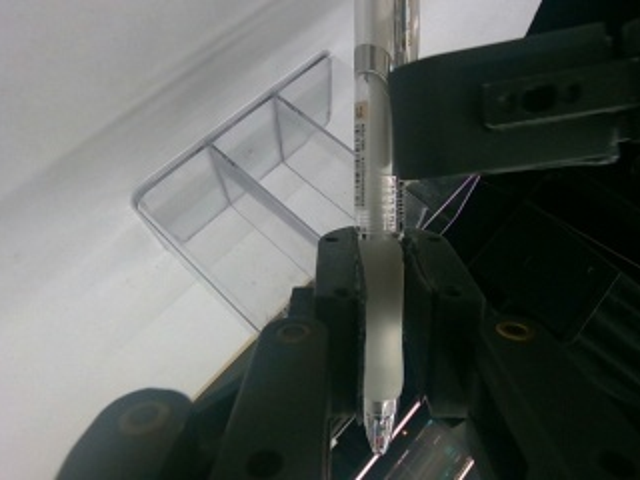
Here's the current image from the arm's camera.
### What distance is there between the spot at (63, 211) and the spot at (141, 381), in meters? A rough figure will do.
0.18 meters

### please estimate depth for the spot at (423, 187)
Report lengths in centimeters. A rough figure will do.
18 centimeters

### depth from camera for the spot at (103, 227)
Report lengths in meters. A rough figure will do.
0.19 meters

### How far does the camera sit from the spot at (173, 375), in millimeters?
350 millimeters

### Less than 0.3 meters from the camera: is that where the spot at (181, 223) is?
yes

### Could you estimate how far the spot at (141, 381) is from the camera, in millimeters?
311 millimeters

